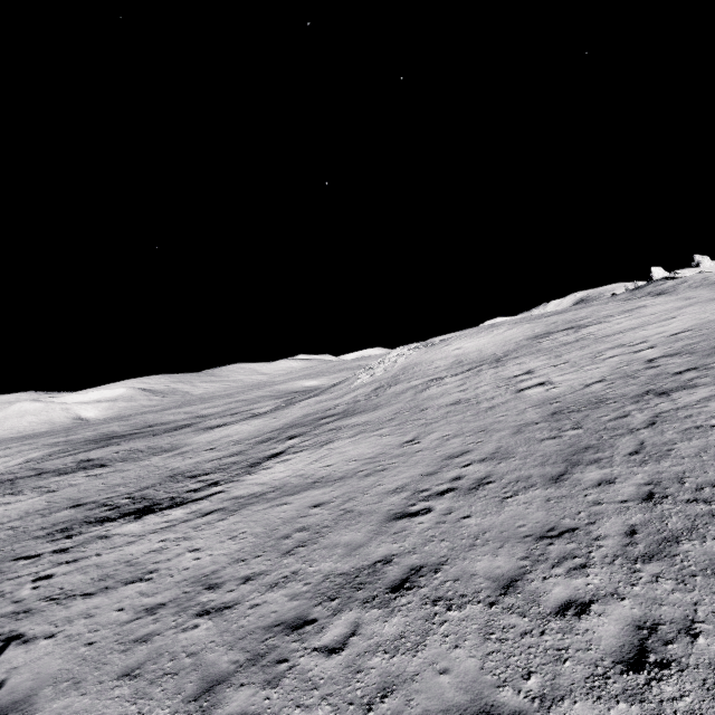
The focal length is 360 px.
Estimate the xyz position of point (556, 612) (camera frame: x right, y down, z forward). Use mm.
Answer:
(3323, 4254, 5957)

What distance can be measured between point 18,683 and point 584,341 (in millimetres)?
29627

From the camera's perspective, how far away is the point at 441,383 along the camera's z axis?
86.8 feet

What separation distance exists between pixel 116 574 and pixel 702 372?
2198 cm

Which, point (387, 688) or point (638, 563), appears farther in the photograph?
point (638, 563)

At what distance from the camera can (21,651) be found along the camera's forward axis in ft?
29.5

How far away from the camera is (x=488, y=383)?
867 inches

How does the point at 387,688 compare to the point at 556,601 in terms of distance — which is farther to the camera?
the point at 556,601

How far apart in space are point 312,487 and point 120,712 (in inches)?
354

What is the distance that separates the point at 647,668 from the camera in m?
4.77

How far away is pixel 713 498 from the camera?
23.9ft

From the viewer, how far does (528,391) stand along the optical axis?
17984 millimetres

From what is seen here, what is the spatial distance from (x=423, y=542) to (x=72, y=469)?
3922 cm

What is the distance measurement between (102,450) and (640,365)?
53094mm

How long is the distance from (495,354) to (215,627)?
88.9ft

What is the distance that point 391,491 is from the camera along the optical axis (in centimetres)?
1247

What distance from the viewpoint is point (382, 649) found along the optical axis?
6.30 m

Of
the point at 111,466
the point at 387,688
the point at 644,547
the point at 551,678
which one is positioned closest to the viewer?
the point at 551,678

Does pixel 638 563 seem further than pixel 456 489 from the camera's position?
No

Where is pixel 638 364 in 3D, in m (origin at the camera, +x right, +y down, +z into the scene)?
(12.89, 0.33, 16.41)

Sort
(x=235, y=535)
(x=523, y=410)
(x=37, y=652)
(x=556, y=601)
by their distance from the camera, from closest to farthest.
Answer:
(x=556, y=601) → (x=37, y=652) → (x=235, y=535) → (x=523, y=410)

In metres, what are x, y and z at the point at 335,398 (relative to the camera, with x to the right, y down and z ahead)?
(-2.25, 4.21, 36.91)

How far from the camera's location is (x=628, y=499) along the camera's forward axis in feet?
26.6
